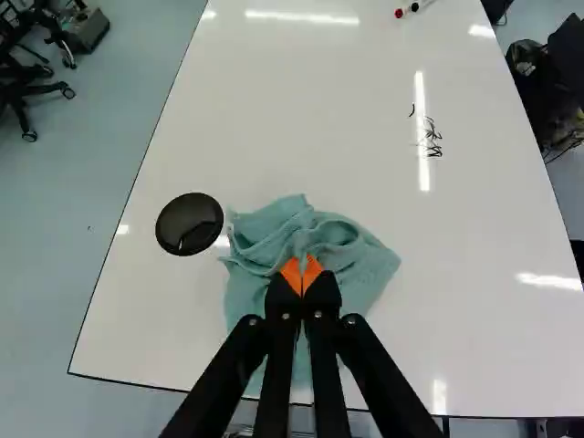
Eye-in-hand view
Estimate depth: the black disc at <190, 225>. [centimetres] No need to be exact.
29 cm from the camera.
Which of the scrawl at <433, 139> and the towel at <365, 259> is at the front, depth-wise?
Closer: the towel
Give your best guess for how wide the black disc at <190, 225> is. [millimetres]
That'd be about 91 mm.
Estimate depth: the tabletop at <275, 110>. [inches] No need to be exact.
14 in from the camera.
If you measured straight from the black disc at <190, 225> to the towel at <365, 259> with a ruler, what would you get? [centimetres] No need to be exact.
About 22 cm, straight-line.
